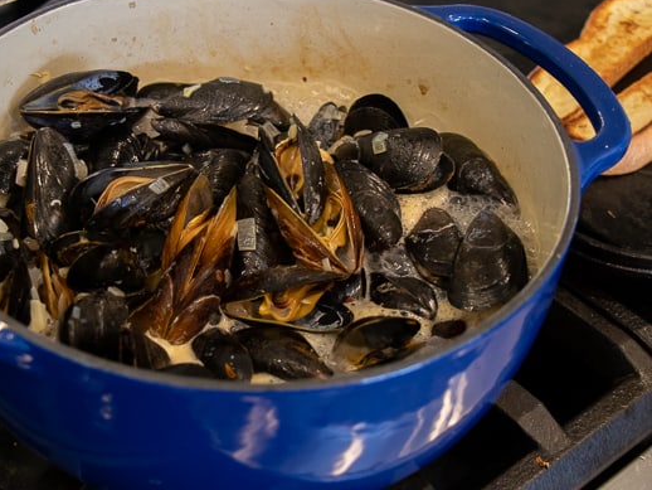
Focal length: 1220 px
At its longest, the open mussel shell at (223, 103) measures roughly 66 mm.
The overall length of the mussel at (191, 267) works out to 67 mm.
The closed mussel shell at (487, 265) is approximately 32 mm in width.
The open mussel shell at (223, 103) and the mussel at (191, 267) differ in depth, and the closer of them is the mussel.
The distance from the open mussel shell at (223, 103) to the closed mussel shell at (487, 265) is 154 mm.
